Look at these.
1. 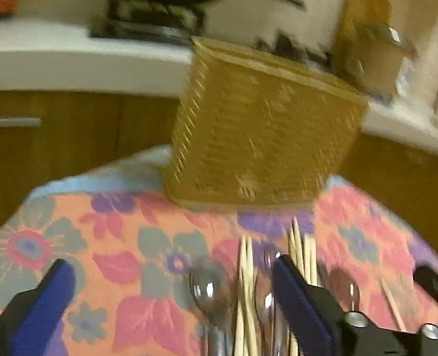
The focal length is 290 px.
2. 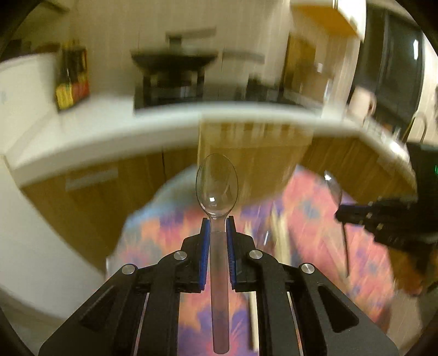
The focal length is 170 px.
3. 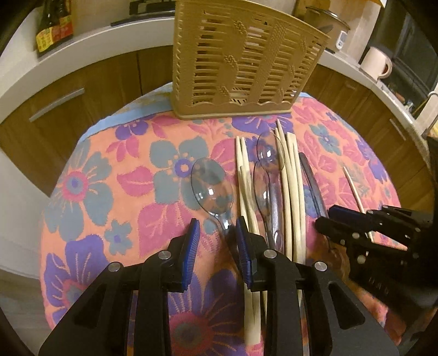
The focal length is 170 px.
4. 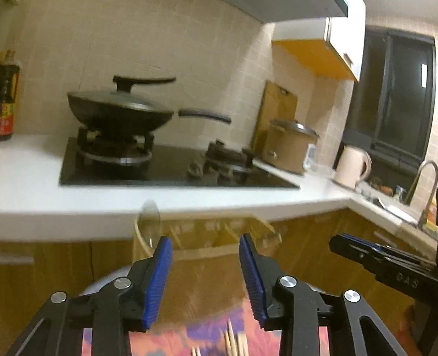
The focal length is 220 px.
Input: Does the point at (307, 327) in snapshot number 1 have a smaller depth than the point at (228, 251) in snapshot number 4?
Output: Yes.
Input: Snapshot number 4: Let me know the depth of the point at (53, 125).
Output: 62.5 cm.
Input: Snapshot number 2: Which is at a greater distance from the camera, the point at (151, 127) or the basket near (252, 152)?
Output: The point at (151, 127).
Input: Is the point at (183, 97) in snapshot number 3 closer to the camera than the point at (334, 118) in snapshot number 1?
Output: Yes.
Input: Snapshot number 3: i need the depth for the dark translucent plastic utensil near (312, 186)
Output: 17.0 cm.
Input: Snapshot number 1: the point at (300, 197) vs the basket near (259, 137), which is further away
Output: The point at (300, 197).
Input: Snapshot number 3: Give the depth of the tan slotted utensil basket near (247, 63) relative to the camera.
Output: 14.1 cm.
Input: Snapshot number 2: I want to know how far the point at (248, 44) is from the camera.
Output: 72.7 cm.
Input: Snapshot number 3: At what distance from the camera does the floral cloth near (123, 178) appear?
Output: 13.7 cm.
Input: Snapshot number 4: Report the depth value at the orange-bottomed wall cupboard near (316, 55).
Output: 103.1 cm.
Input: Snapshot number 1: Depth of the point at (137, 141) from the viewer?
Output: 38.9 cm.
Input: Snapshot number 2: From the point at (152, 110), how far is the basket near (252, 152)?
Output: 26.7 cm.
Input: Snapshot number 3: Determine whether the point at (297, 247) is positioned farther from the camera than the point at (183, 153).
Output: No.
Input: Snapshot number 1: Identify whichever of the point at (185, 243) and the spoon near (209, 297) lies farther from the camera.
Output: The point at (185, 243).
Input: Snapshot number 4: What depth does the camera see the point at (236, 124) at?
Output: 113.4 cm.
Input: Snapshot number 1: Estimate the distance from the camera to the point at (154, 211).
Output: 25.8 cm.
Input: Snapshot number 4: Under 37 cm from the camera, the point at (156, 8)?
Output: No.
